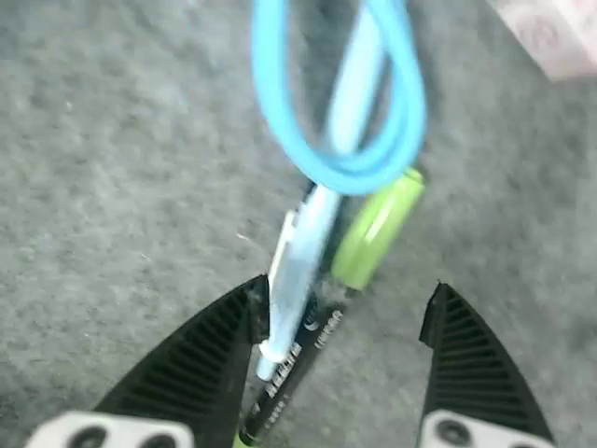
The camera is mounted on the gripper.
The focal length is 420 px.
**Tell me how far into the scene pixel <460, 68> sits, measured from the camera.
(a) 466 millimetres
(b) 124 millimetres
(c) 240 millimetres**
b

**Where along the depth axis is pixel <136, 350>, counting from the camera?
(a) 398 millimetres
(b) 152 millimetres
(c) 246 millimetres
(d) 94 millimetres**
b

**Tell me the distance from the camera to pixel <492, 195>.
(a) 70 millimetres
(b) 36 millimetres
(c) 18 millimetres
(d) 137 millimetres**
d

**Depth reading at pixel <154, 284>?
(a) 143 millimetres
(b) 206 millimetres**
a

**Range to pixel <273, 262>?
(a) 86 millimetres
(b) 141 millimetres**
b

**For this image, determine the depth of pixel <357, 345>.
(a) 36 millimetres
(b) 95 millimetres
(c) 59 millimetres
(d) 154 millimetres**
d

**How far is pixel <455, 189> from where the picture was taken?
(a) 452 millimetres
(b) 248 millimetres
(c) 136 millimetres
(d) 74 millimetres**
c

